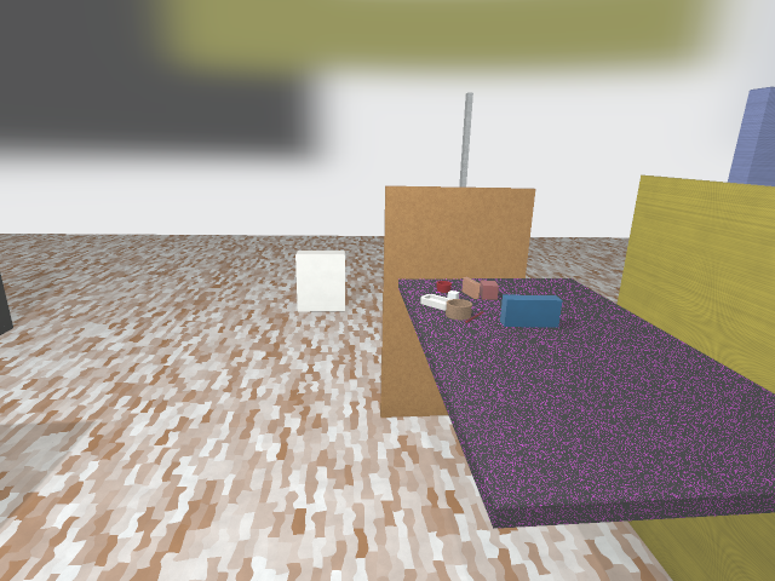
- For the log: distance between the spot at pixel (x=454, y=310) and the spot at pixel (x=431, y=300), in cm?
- Approximately 9 cm
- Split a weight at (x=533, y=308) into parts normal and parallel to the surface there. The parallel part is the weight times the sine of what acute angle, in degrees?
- Approximately 90 deg
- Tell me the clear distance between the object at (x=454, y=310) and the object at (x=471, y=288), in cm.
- Approximately 10 cm
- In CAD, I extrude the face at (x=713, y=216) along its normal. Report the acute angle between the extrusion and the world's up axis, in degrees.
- Approximately 90 deg
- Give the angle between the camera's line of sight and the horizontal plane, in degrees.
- Approximately 17 deg
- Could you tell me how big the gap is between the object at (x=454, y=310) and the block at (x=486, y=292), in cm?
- Approximately 11 cm
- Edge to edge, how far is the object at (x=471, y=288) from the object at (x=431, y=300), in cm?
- Approximately 8 cm
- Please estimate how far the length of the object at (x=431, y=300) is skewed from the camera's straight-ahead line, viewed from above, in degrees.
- Approximately 50 deg
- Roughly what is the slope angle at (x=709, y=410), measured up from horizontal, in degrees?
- Approximately 0 deg
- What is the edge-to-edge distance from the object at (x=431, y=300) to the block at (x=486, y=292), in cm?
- Approximately 9 cm
